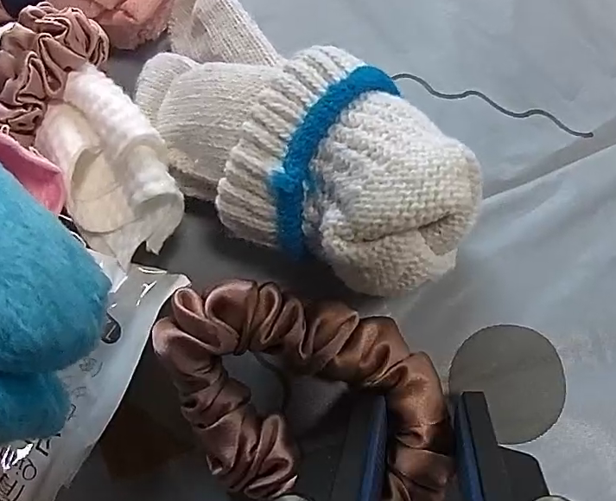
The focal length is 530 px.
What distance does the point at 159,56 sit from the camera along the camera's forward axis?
141mm

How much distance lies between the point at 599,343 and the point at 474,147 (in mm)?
68

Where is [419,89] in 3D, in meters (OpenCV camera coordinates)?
(0.034, -0.052, 0.162)

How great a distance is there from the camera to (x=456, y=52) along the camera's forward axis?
0.167 meters

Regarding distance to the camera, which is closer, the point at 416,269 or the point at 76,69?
the point at 416,269

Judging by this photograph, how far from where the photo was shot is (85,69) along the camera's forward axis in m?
0.132

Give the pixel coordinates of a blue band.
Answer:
[298, 169]

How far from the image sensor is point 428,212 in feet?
0.302

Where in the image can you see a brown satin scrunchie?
[276, 354]

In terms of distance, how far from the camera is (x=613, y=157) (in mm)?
147

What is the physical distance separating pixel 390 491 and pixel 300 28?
0.148 meters

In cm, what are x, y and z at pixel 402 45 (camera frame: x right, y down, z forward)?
(3.0, -7.0, 17.0)

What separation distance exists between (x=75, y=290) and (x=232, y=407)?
4.5 cm

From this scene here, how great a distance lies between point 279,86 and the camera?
0.348 ft

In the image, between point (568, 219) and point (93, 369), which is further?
point (568, 219)

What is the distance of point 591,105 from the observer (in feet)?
0.511

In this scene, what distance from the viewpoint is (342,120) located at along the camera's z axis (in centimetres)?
10.3

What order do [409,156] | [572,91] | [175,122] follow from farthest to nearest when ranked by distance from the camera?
1. [572,91]
2. [175,122]
3. [409,156]
